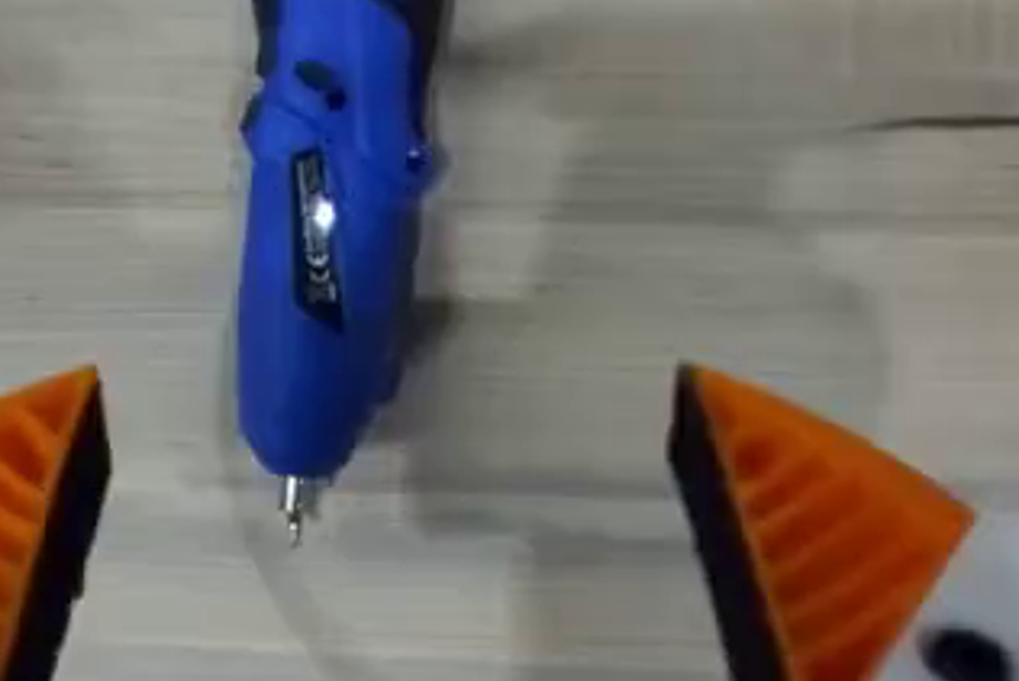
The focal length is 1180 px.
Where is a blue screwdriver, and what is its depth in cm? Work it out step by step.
Pixel: (336, 133)
Opposite edges: (245, 151), (435, 159)
Size in the image = √((435 − 245)² + (159 − 151)²) = 190 px
Actual size ≈ 5.4 cm
Distance = focal length × actual size ÷ size in the image = 1180 × 5.4 ÷ 190 = 33.5 cm
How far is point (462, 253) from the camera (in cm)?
37.0
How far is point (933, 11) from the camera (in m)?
0.353
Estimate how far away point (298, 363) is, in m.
0.333
